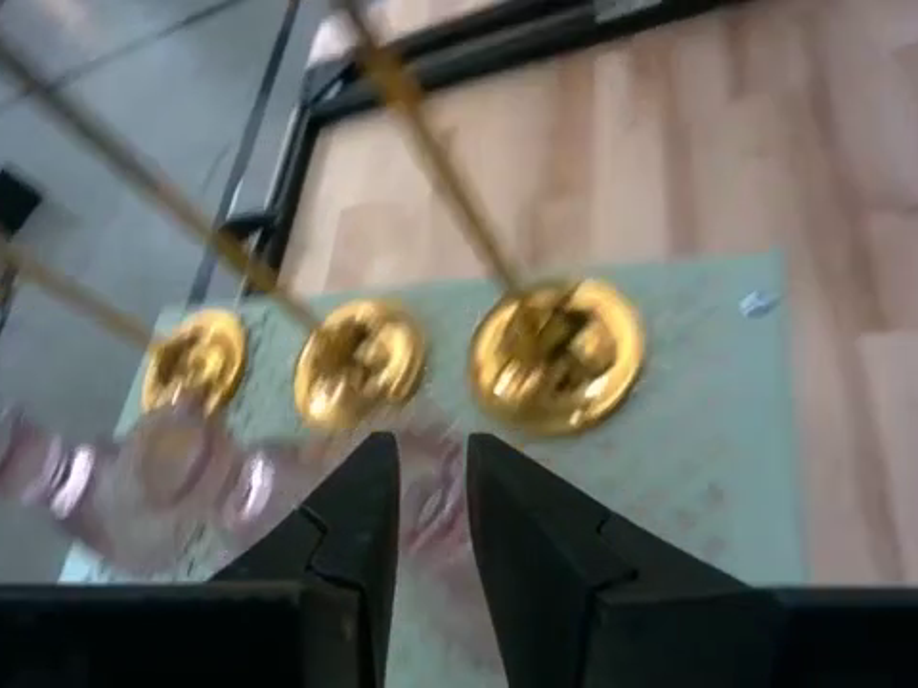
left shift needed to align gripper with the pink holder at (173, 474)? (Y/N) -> Y.
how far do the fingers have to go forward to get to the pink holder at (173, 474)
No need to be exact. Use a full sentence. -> Ignoring sideways offset, the pink holder at (173, 474) is ahead of the fingertips along the gripper's pointing direction by 6 centimeters.
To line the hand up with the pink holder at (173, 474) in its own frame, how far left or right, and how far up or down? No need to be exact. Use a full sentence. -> To line the gripper up with the pink holder at (173, 474) in its own frame, it should move 7 centimeters to the left and 4 centimeters down.
